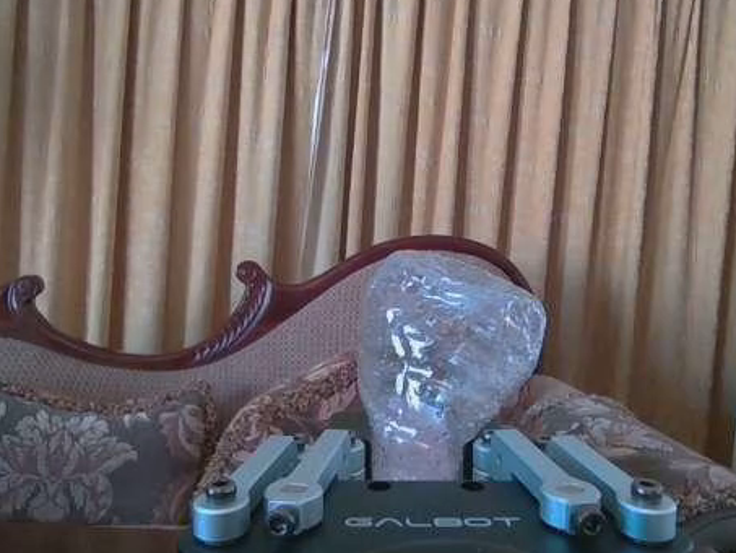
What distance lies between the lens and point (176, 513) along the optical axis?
138.1cm

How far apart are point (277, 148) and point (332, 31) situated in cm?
44.5

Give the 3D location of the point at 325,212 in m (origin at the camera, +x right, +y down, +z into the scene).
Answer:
(-0.145, -0.222, 2.203)

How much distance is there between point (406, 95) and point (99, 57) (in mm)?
1038

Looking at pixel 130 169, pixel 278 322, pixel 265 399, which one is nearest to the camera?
pixel 265 399

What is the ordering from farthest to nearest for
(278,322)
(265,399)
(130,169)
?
(130,169) → (278,322) → (265,399)

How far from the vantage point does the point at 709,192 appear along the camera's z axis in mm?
2359

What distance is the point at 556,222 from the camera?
2320mm

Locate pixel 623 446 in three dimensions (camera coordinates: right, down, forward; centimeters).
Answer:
(45.9, 30.6, 113.0)

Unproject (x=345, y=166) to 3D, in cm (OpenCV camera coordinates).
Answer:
(-7.8, -38.1, 221.5)

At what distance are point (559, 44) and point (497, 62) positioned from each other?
0.777ft

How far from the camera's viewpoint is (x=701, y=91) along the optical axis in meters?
2.36

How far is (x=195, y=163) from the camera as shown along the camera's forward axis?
2.16m

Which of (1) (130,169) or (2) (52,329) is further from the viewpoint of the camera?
(1) (130,169)

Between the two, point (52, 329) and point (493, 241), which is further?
point (493, 241)

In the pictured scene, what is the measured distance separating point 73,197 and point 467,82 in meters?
1.41

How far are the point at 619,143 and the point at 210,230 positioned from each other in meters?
1.52

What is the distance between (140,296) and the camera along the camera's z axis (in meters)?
2.16

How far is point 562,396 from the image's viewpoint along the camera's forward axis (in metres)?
1.48

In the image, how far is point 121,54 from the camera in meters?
2.11

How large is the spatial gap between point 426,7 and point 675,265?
132.9 cm

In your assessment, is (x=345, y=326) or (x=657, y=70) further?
(x=657, y=70)

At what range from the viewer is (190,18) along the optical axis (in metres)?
2.14
